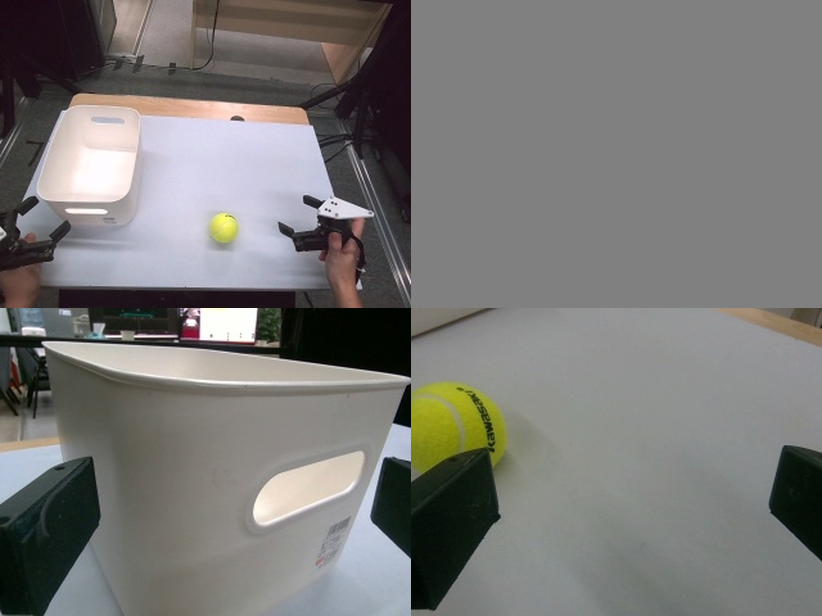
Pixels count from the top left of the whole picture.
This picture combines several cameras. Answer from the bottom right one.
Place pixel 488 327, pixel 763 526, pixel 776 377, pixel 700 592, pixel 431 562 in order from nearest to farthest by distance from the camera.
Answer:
1. pixel 431 562
2. pixel 700 592
3. pixel 763 526
4. pixel 776 377
5. pixel 488 327

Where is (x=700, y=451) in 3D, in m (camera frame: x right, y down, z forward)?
(0.067, -0.009, 0.223)

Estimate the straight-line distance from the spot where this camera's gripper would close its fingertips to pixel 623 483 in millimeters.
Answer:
94

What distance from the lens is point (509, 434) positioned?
235mm

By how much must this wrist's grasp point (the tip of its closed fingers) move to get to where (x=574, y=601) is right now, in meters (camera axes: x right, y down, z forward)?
(-0.031, 0.070, 0.043)

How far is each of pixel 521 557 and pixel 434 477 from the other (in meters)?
0.114

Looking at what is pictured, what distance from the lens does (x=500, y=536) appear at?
0.179 meters

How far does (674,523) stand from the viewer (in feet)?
0.606

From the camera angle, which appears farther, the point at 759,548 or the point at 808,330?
the point at 808,330

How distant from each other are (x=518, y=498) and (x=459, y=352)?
0.706 feet

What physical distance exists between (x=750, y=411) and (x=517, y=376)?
230 millimetres

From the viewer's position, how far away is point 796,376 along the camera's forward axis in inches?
11.34

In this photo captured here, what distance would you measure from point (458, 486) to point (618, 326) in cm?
33.3

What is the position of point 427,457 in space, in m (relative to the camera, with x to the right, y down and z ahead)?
(-0.114, -0.003, 0.165)

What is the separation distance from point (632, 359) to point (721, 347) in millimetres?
107

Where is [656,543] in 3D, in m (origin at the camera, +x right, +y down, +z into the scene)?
(0.025, 0.051, 0.176)

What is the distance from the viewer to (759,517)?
0.187m

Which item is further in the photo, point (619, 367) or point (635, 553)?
point (619, 367)

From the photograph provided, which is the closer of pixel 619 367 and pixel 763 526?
pixel 763 526

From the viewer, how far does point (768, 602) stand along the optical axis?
15.4 centimetres

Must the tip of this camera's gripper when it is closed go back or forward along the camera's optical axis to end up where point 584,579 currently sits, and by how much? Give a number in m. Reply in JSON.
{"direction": "forward", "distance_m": 0.050}

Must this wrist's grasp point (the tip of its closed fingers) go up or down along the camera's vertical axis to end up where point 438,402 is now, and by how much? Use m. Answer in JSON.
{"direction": "up", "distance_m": 0.044}

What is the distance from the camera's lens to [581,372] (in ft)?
0.949

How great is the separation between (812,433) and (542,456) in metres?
0.227

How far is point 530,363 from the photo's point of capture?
29.8 centimetres

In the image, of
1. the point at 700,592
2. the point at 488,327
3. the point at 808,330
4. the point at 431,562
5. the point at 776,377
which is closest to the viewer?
the point at 431,562

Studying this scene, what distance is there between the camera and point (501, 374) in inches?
11.26
